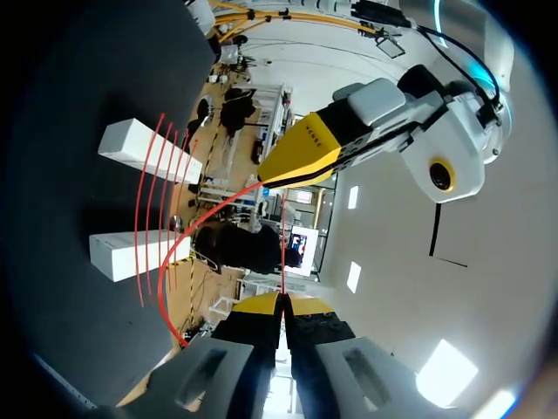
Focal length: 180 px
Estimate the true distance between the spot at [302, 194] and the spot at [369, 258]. ~3570 mm
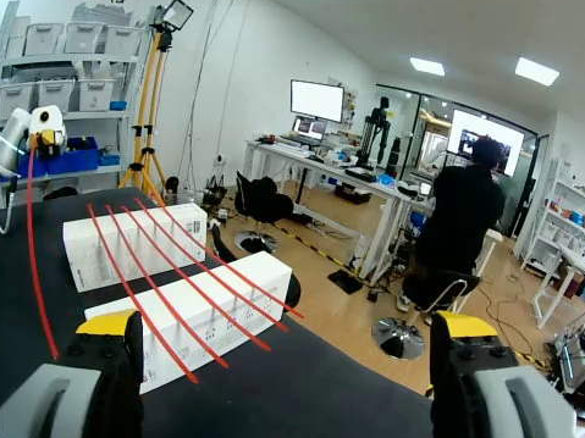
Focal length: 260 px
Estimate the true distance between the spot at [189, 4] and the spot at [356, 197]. ~3491 mm
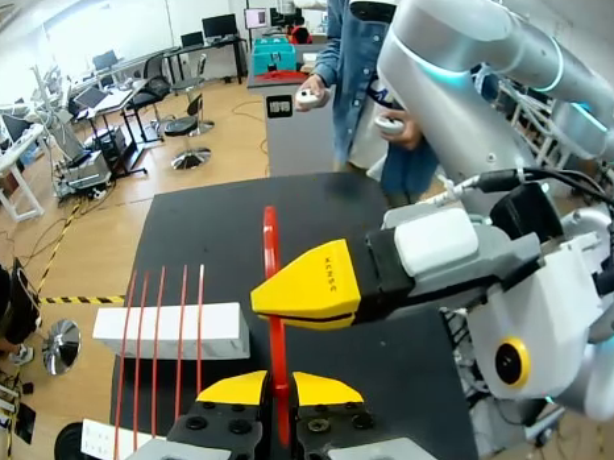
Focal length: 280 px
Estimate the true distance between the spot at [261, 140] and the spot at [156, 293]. ~2299 mm
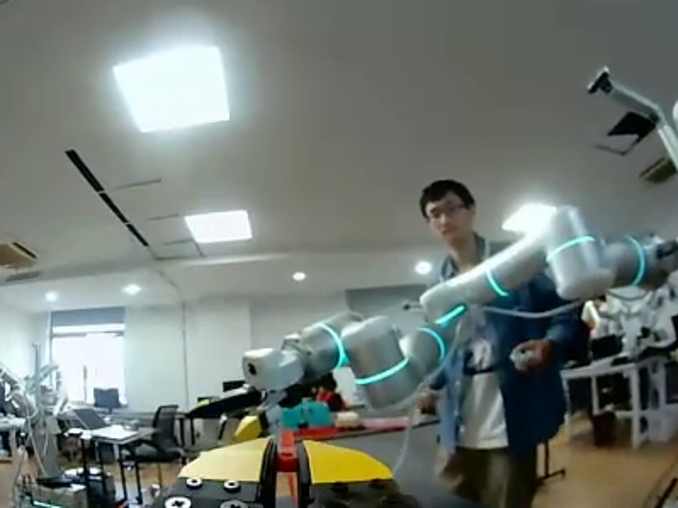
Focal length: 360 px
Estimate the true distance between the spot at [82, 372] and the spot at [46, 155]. ~3847 mm
